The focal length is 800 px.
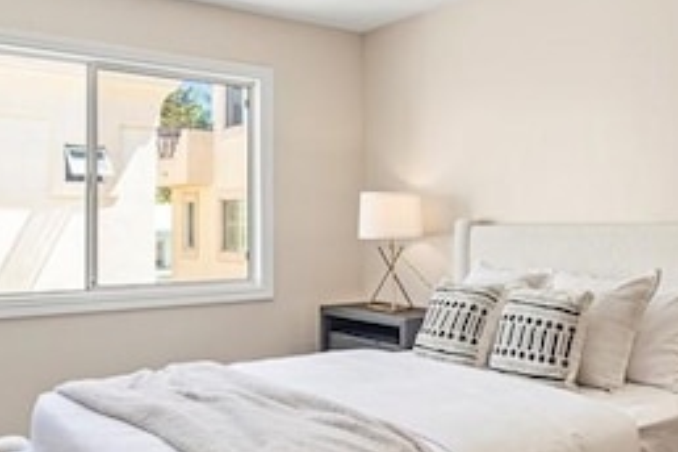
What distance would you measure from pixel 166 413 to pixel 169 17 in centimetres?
274

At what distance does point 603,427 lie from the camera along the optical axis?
235 cm

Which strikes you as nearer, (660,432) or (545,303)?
(660,432)

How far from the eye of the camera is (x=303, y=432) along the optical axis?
7.00ft

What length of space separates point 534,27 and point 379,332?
71.0 inches

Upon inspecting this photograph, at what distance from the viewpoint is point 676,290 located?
302 cm

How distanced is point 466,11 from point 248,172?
5.24 feet

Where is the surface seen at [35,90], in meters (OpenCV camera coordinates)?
(-1.50, -0.68, 4.26)

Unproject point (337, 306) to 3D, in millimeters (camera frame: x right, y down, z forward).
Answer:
(13, 486, 4892)

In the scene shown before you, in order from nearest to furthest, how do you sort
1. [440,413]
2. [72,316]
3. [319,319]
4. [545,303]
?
[440,413]
[545,303]
[72,316]
[319,319]

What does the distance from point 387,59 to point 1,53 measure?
6.91 feet

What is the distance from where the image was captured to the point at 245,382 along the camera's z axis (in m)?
2.69

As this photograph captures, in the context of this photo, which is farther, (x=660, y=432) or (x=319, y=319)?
(x=319, y=319)

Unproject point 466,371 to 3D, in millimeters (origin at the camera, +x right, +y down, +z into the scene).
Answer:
(492, 553, 2999)

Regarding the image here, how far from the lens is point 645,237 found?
3.22 m

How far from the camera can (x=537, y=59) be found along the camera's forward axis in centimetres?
387

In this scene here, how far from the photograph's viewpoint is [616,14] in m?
3.45

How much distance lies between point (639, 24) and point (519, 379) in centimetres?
165

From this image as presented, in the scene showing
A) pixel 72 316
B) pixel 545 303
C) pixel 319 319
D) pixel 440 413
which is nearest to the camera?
pixel 440 413

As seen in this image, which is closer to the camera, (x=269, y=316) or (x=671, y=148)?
(x=671, y=148)

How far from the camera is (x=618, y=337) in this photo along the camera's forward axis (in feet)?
9.43

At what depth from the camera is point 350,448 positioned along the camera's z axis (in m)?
2.00

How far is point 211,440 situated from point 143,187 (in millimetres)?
2697
